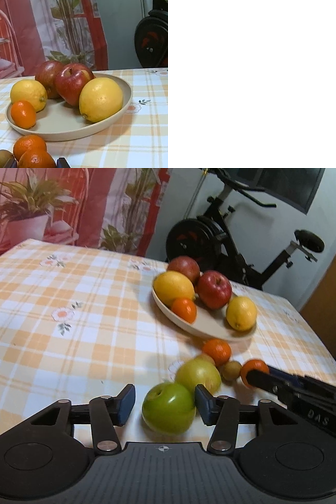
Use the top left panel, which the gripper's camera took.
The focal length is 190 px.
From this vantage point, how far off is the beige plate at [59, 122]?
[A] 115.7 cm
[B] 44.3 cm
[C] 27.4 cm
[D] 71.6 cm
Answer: [C] 27.4 cm
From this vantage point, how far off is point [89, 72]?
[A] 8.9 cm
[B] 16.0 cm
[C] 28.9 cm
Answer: [C] 28.9 cm
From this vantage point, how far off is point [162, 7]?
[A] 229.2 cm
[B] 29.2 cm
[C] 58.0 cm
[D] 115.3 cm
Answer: [D] 115.3 cm
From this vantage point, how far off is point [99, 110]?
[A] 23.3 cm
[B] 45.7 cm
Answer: [A] 23.3 cm
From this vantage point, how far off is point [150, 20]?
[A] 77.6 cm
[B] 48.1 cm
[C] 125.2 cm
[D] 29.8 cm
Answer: [C] 125.2 cm
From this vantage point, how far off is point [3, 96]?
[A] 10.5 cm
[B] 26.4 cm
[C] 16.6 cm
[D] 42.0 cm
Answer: [D] 42.0 cm
